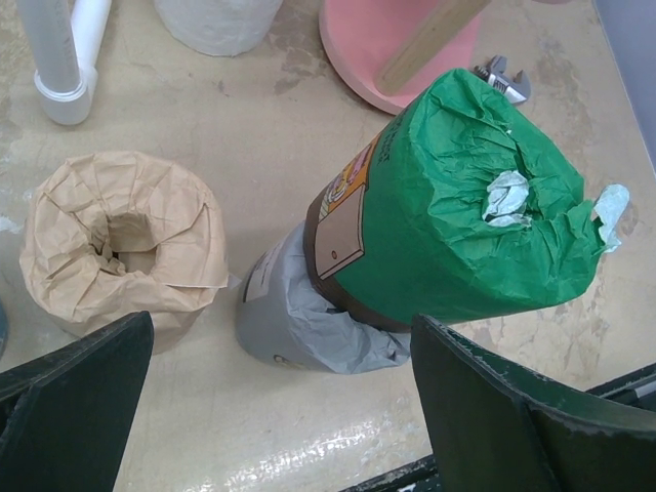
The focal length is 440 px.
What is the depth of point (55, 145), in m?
0.345
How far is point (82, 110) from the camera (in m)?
0.332
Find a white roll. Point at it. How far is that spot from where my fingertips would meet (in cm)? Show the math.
Where the fingertips would meet: pixel (279, 321), depth: about 14.8 cm
White roll: pixel (221, 26), depth: about 37.9 cm
Forward = object depth - fingertip depth = 37.9 - 14.8 = 23.1 cm
Right of the fingertips: about -6.1 cm
Down from the fingertips: about -21.5 cm
Distance = sqrt(forward^2 + right^2 + down^2) = sqrt(23.1^2 + (-6.1)^2 + (-21.5)^2) = 32.1 cm
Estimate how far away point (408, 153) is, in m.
0.182
